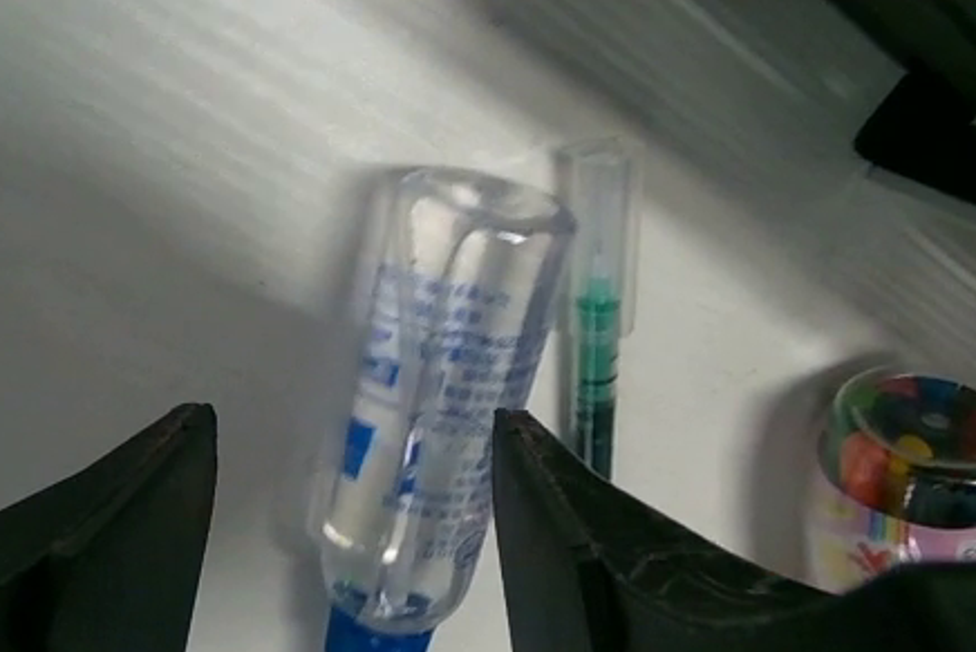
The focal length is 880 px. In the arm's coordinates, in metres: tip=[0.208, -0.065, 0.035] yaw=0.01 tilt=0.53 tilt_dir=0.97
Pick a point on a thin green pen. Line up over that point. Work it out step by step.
Thin green pen: pixel (592, 346)
Going straight down, the gripper lands at: (313, 361)
Offset right in the picture ≈ 0.057 m
Offset up in the picture ≈ -0.003 m
Picture right, in the arm's axes = (cos(yaw), sin(yaw)) = (cos(0.01), sin(0.01)) = (1.000, 0.010)
Picture up, in the arm's axes = (-sin(yaw), cos(yaw)) = (-0.010, 1.000)
Move = offset right × picture right + offset up × picture up = 0.057 × (1.000, 0.010) + (-0.003) × (-0.010, 1.000) = (0.057, -0.002) m
New position = tip + move = (0.208, -0.065) + (0.057, -0.002) = (0.265, -0.067) m
Length of the move = √(0.057² + (-0.002)²) = 0.057 m
Lined up to begin with (within 0.02 m)? 0.057 ≥ 0.02, so no
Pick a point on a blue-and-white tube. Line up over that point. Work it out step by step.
Blue-and-white tube: pixel (430, 433)
Going straight down, the gripper lands at: (313, 361)
Offset right in the picture ≈ 0.020 m
Offset up in the picture ≈ -0.013 m
Picture right, in the arm's axes = (cos(yaw), sin(yaw)) = (cos(0.01), sin(0.01)) = (1.000, 0.010)
Picture up, in the arm's axes = (-sin(yaw), cos(yaw)) = (-0.010, 1.000)
Move = offset right × picture right + offset up × picture up = 0.020 × (1.000, 0.010) + (-0.013) × (-0.010, 1.000) = (0.020, -0.013) m
New position = tip + move = (0.208, -0.065) + (0.020, -0.013) = (0.228, -0.078) m
Length of the move = √(0.020² + (-0.013)²) = 0.024 m
Lined up to begin with (within 0.02 m)? 0.024 ≥ 0.02, so no
